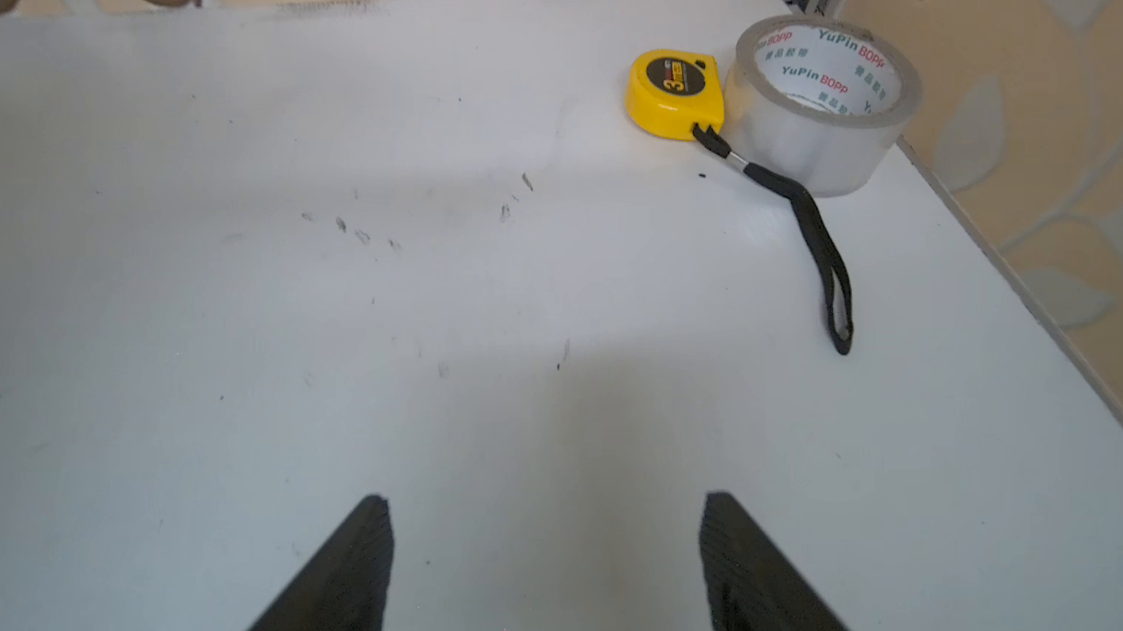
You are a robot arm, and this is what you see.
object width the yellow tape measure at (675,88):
5 cm
